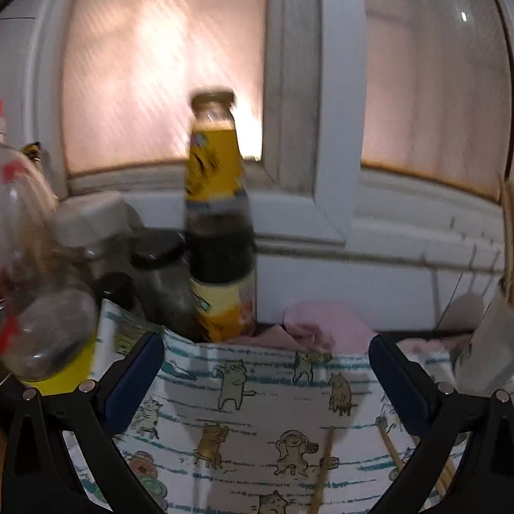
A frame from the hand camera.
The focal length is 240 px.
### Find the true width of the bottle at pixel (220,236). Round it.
5 centimeters.

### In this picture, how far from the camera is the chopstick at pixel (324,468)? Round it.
14 centimeters.

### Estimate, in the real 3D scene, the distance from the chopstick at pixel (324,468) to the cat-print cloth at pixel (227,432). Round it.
9 centimeters.

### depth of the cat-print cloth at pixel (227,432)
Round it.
17 centimeters.

